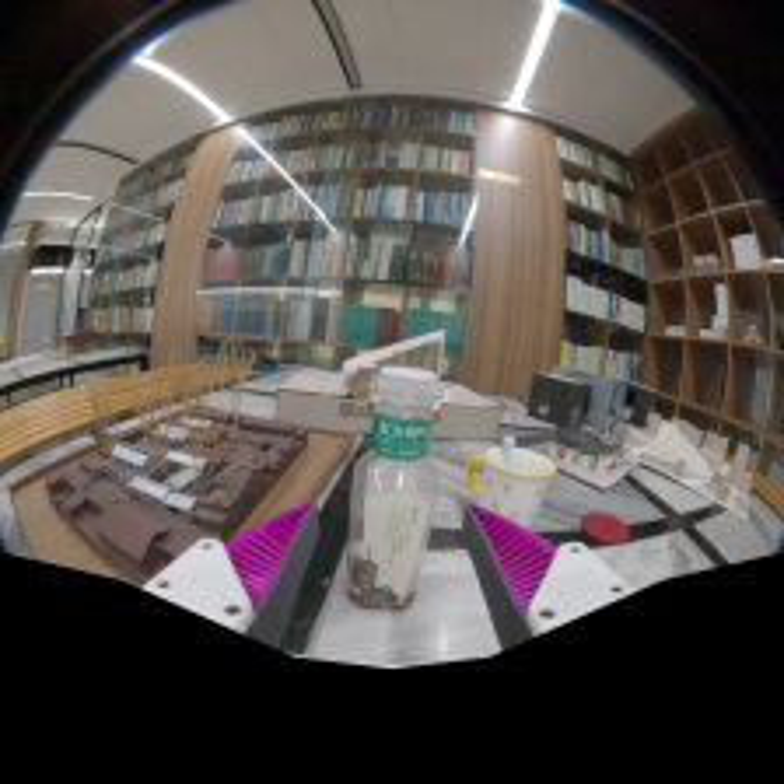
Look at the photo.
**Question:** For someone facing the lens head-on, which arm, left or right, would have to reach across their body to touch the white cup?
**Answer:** right

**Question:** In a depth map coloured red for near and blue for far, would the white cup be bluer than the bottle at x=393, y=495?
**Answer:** yes

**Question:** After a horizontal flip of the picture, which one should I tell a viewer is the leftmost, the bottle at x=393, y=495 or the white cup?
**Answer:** the white cup

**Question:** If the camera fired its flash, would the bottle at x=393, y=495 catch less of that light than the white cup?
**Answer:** no

